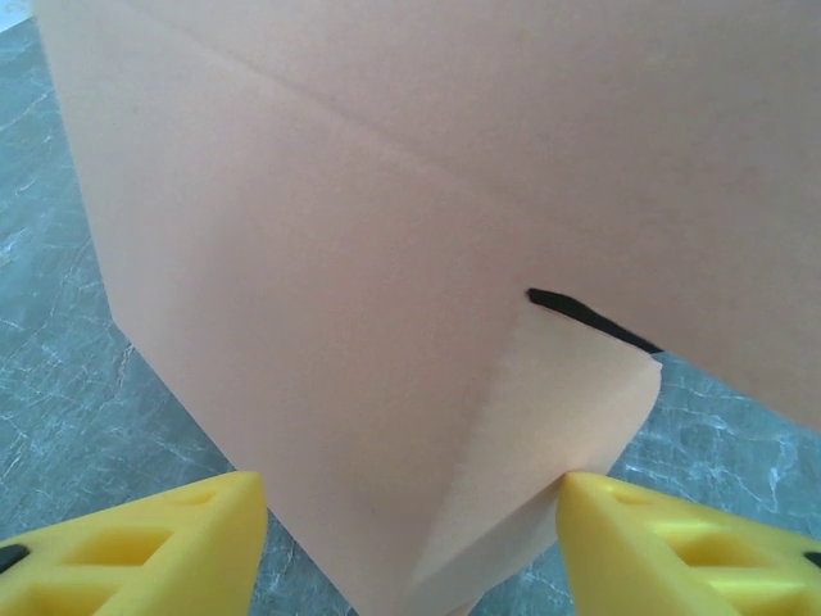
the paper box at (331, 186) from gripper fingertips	5.8 centimetres
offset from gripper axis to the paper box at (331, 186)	left: 1.4 centimetres, up: 5.3 centimetres
